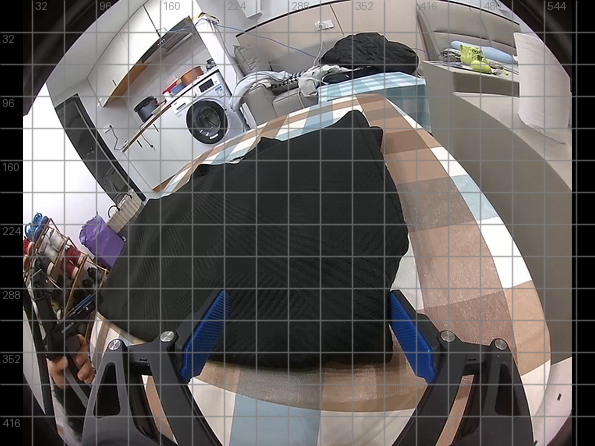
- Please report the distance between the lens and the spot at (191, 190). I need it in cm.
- About 34.2 cm.
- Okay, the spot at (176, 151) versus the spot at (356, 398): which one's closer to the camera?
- The spot at (356, 398) is closer to the camera.
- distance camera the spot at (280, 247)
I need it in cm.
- 17.8 cm or so.
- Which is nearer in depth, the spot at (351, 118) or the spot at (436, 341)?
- That's the spot at (436, 341).
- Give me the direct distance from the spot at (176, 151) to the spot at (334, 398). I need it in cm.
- Somewhere around 298.3 cm.
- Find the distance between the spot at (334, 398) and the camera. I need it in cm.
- Looks like 10.7 cm.
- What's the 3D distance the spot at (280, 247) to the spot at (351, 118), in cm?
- My estimate is 23.2 cm.
